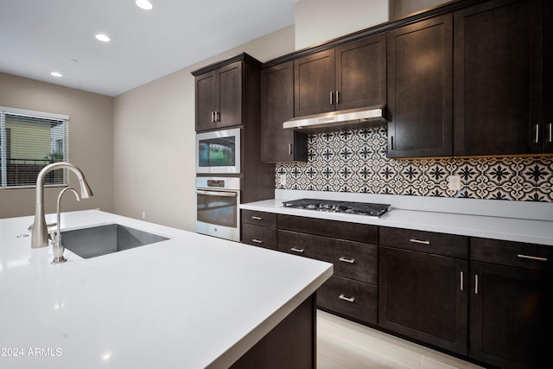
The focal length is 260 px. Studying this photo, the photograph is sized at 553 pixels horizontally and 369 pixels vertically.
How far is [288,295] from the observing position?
720 millimetres

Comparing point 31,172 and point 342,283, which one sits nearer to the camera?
point 342,283

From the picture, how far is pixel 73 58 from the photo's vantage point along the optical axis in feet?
12.6

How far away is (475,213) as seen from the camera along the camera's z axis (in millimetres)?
2014

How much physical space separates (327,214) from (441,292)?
0.91 metres

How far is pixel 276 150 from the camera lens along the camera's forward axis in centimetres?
278

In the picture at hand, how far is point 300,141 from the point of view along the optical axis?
279 centimetres

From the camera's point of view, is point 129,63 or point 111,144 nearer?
point 129,63

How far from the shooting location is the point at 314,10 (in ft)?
8.30

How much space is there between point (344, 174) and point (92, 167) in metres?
5.27

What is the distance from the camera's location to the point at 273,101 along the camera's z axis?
279 centimetres

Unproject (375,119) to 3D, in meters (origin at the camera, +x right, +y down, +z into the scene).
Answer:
(0.82, -0.54, 2.12)

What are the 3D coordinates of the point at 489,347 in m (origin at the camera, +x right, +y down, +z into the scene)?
(1.29, 0.99, 1.55)

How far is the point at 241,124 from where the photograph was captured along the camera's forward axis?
273 cm

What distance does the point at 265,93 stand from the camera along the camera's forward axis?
2.86 meters

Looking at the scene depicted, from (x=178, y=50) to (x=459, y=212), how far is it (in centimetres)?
388

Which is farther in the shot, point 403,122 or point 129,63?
point 129,63

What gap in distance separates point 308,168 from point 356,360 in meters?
1.84

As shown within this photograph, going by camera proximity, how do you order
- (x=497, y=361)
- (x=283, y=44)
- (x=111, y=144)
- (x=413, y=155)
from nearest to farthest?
(x=497, y=361), (x=413, y=155), (x=283, y=44), (x=111, y=144)

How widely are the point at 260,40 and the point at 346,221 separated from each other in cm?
260

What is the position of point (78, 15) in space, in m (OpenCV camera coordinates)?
(-2.20, -1.87, 2.85)

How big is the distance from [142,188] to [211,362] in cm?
517

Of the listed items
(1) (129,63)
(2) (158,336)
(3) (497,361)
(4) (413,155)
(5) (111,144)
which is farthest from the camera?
(5) (111,144)
